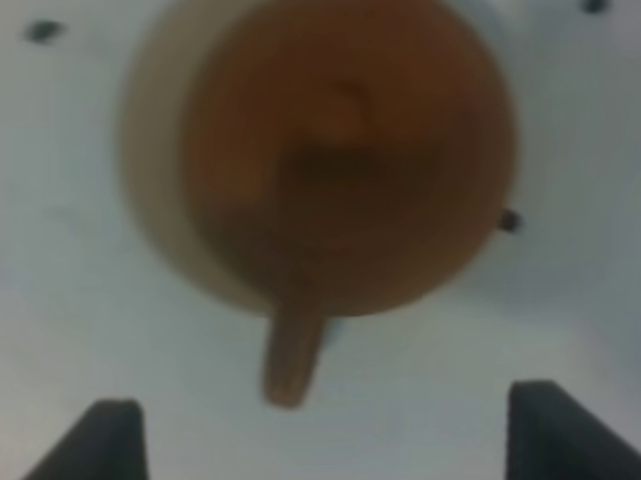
Do you know how wide the brown teapot located at <348, 155> is, in inches? Leave out the unit. 3.2
How far away does the brown teapot located at <348, 155> sit from the point where this was shot, in inches? Leave out the unit. 8.1
